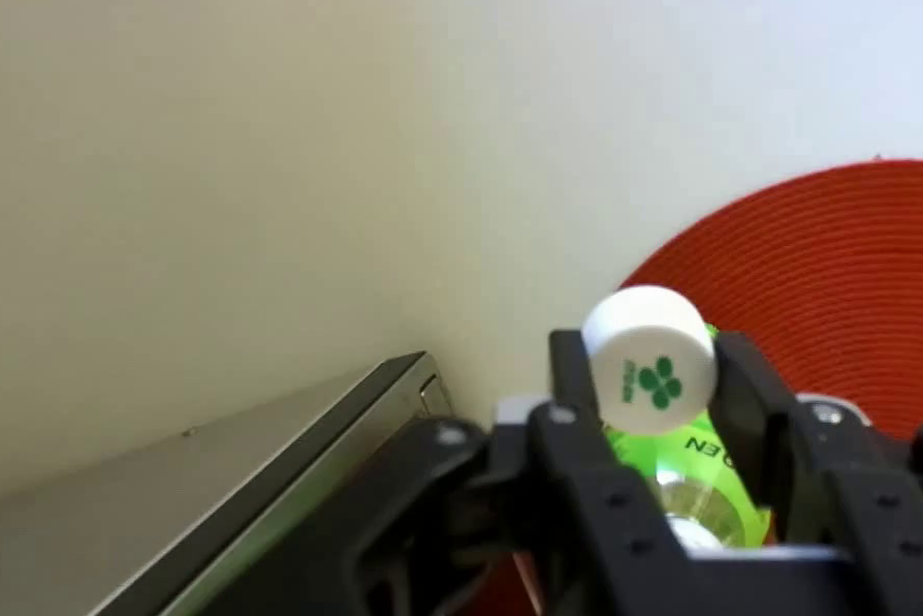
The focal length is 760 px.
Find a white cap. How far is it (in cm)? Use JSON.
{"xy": [648, 361], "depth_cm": 16.2}
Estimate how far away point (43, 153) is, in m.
0.477
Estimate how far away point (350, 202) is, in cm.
44.1
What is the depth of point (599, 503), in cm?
9.6
